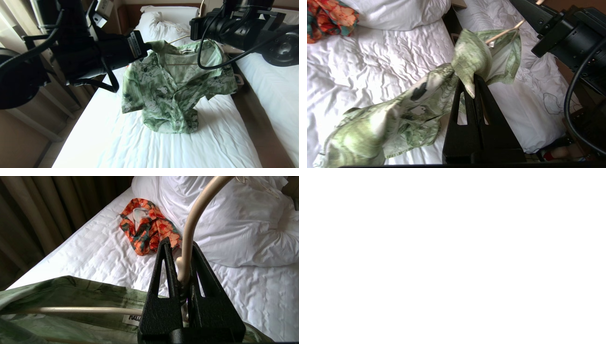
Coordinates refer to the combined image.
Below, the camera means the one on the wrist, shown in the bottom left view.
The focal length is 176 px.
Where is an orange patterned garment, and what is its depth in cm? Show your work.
Pixel: (150, 227)
Edge pixels: (129, 240), (165, 217)
Span in the image = √((165 - 129)² + (240 - 217)²) = 43 px
Actual span ≈ 22.7 cm
Depth = focal length · actual span / span in the image = 176 · 22.7 / 43 = 92.9 cm
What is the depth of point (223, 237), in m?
0.799
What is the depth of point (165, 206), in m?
0.933
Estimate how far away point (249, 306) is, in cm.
72.8
